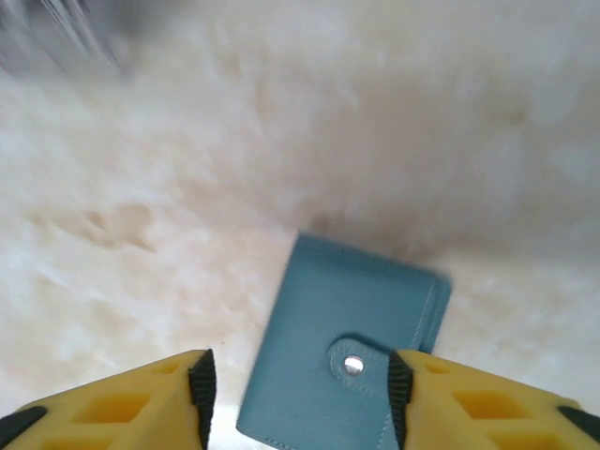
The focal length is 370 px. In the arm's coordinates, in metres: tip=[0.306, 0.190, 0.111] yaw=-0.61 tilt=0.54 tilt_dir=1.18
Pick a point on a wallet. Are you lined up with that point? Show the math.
Wallet: at (352, 305)
Spot straight below the gripper: (323, 313)
Offset right in the picture ~ 0.014 m
Offset up in the picture ~ 0.004 m
Picture right, in the arm's axes = (cos(yaw), sin(yaw)) = (cos(-0.61), sin(-0.61)) = (0.820, -0.573)
Picture up, in the arm's axes = (-sin(yaw), cos(yaw)) = (0.573, 0.820)
Move = offset right * picture right + offset up * picture up = 0.014 * (0.820, -0.573) + 0.004 * (0.573, 0.820) = (0.014, -0.005) m
Goal = tip + move = (0.306, 0.190) + (0.014, -0.005) = (0.320, 0.185) m
Length of the move = sqrt(0.014**2 + (-0.005)**2) = 0.015 m
Lined up (within 0.02 m)? 0.015 < 0.02, so yes
